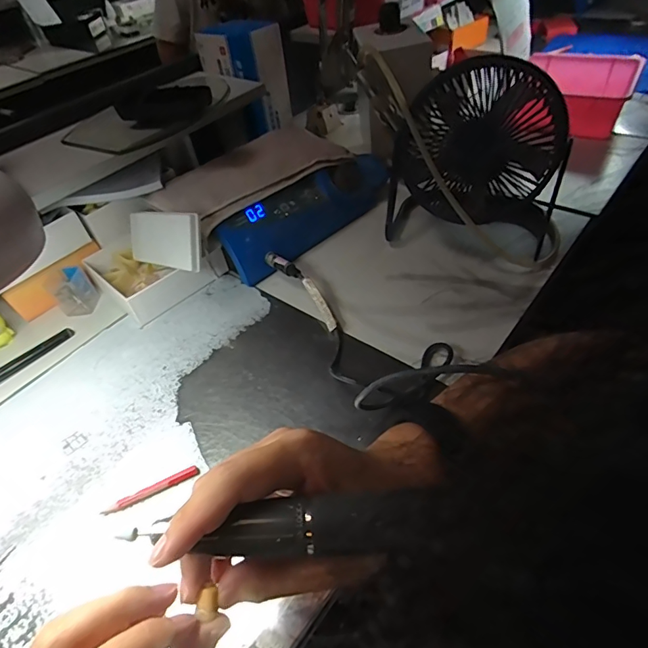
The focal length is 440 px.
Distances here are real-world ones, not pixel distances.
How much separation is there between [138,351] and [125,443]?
0.111m

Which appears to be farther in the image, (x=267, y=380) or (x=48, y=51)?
(x=48, y=51)

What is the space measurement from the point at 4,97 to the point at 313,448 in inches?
66.93

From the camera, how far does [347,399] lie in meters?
0.397

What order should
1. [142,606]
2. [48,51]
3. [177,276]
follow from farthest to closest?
[48,51]
[177,276]
[142,606]

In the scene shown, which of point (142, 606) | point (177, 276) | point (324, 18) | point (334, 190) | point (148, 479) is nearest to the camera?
point (142, 606)

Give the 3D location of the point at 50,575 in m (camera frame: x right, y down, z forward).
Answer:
(-0.200, 0.184, 0.323)

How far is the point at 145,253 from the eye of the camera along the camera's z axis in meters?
0.528

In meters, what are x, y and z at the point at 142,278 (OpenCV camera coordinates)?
(-0.223, -0.056, 0.543)

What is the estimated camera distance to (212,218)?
48.6 cm

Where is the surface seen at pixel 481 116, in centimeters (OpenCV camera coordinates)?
(16.3, -21.4, 45.5)

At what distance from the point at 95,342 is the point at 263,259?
207mm

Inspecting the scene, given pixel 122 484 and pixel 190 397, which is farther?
pixel 190 397

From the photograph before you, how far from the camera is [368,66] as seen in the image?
1.711 feet

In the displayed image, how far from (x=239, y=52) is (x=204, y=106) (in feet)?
0.519

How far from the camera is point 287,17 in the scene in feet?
5.216

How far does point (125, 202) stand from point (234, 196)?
0.145 metres

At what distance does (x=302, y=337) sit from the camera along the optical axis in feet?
1.512

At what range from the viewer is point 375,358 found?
1.396ft

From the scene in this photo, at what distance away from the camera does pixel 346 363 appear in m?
0.418

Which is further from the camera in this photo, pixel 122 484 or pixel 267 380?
pixel 267 380

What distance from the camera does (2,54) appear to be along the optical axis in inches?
62.13

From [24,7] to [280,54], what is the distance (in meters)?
1.545
